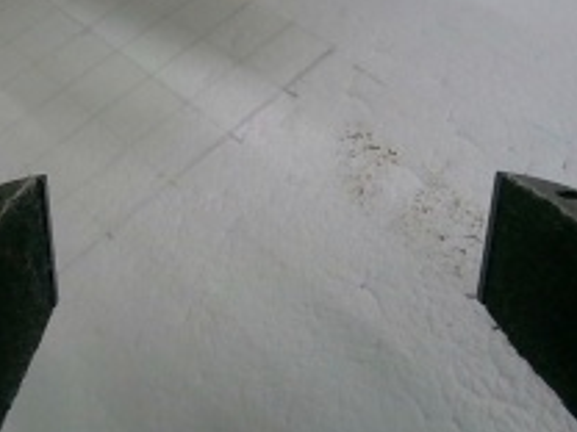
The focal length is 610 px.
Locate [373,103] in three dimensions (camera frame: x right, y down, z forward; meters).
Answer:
(0.025, -0.034, 0.183)

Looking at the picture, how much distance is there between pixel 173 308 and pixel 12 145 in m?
0.081

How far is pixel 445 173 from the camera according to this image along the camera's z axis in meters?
0.168

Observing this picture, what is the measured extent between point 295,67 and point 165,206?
0.208ft

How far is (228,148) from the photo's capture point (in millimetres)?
177

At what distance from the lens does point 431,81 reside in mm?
187

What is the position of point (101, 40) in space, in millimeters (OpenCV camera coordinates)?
(-67, -63, 207)

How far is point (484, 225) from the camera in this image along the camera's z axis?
0.521ft

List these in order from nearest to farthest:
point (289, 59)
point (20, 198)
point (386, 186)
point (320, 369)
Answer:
point (20, 198), point (320, 369), point (386, 186), point (289, 59)

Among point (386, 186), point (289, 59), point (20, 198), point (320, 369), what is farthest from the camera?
point (289, 59)

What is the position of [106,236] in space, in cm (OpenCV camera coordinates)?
(-5.0, 0.6, 16.2)

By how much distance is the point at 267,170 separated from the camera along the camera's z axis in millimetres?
172

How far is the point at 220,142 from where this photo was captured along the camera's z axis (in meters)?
0.178

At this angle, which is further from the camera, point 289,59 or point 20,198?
point 289,59

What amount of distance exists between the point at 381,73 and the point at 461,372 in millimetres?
94

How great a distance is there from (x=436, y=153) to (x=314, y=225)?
0.041m

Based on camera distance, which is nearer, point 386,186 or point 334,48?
point 386,186

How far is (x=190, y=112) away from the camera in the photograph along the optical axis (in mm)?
186

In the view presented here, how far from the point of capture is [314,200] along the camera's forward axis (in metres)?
0.165

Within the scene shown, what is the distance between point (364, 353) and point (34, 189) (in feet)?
0.275

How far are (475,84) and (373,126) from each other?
0.034m

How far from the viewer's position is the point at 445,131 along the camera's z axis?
176 mm

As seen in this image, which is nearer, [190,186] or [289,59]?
[190,186]
